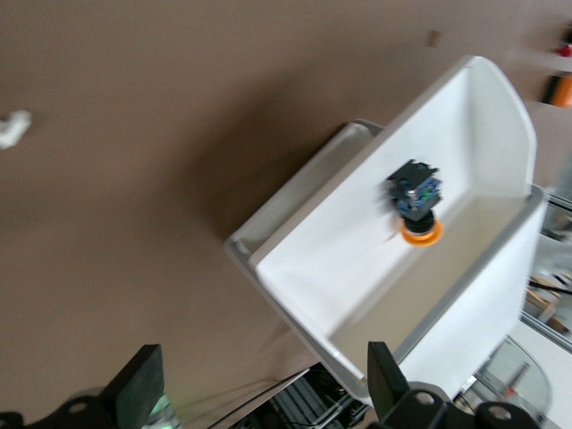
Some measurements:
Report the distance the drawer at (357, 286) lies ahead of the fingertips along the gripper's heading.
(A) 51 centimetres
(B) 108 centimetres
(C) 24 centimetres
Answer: C
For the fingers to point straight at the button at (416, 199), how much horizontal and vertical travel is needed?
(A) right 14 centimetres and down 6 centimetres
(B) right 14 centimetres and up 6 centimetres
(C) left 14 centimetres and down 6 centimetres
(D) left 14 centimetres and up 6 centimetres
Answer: B
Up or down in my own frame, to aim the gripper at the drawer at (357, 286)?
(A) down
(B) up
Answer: A
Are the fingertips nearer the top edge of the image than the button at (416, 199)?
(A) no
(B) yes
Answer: A
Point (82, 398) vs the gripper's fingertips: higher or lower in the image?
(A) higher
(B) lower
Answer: B
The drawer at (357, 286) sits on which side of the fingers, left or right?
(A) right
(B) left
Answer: A
